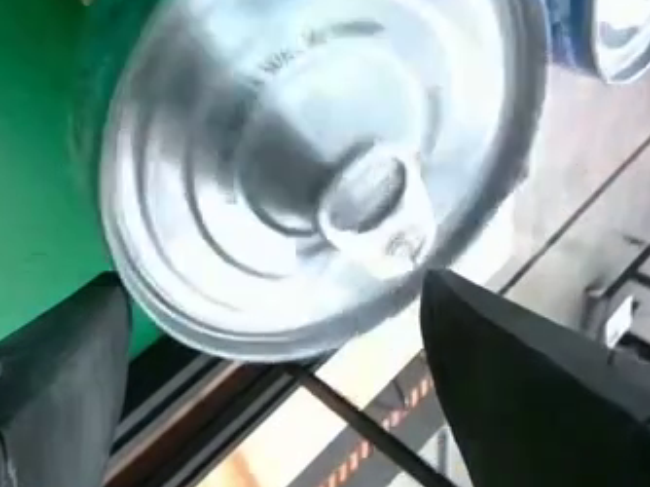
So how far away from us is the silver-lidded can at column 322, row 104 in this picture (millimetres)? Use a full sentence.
The camera's distance to the silver-lidded can at column 322, row 104 comes out to 105 millimeters.
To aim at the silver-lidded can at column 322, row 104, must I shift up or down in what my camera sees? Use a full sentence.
The gripper, to aim squarely at the silver-lidded can at column 322, row 104, must move in the image up.
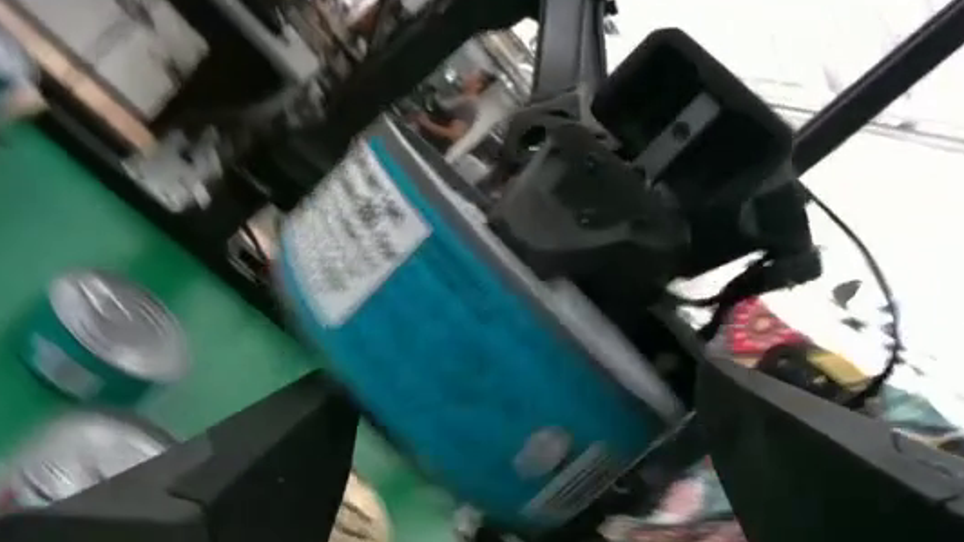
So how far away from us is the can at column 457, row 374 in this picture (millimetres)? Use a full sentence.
The camera's distance to the can at column 457, row 374 comes out to 87 millimeters.
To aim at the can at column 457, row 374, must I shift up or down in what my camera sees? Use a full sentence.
The gripper, to aim squarely at the can at column 457, row 374, must move in the image up.
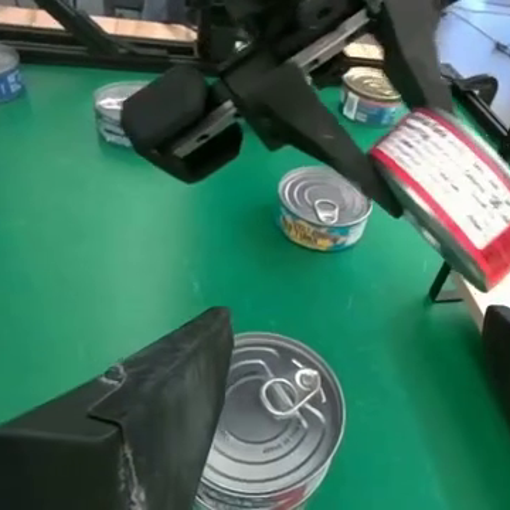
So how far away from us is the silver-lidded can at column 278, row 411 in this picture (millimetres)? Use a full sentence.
The camera's distance to the silver-lidded can at column 278, row 411 comes out to 229 millimeters.
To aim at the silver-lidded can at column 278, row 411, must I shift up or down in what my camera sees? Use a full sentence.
The gripper, to aim squarely at the silver-lidded can at column 278, row 411, must move in the image down.
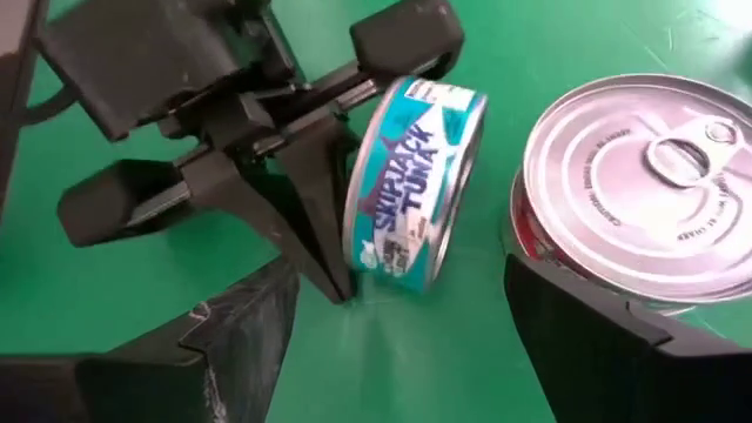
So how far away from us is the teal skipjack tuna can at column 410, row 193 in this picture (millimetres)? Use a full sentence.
The camera's distance to the teal skipjack tuna can at column 410, row 193 comes out to 124 millimeters.
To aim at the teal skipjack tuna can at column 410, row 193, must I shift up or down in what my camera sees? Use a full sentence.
The gripper, to aim squarely at the teal skipjack tuna can at column 410, row 193, must move in the image up.
